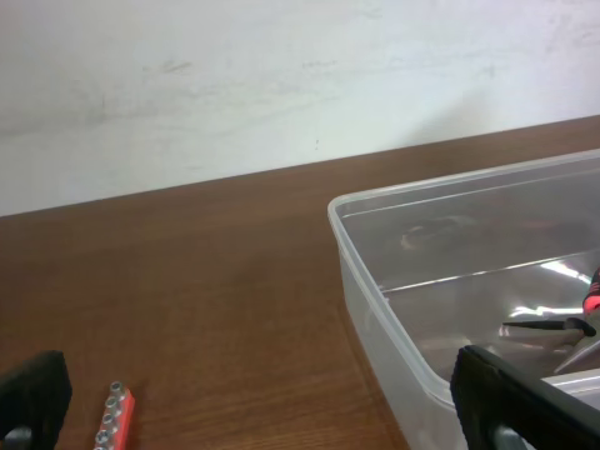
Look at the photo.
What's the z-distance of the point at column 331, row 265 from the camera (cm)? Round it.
Approximately 41 cm.
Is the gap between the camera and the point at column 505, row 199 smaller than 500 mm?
Yes.
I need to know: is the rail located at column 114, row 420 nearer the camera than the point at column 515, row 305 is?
Yes.
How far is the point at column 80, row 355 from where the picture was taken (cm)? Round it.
Approximately 33 cm.
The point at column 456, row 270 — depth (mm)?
Approximately 370 mm.
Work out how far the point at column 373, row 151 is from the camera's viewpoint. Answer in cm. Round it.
Approximately 65 cm.
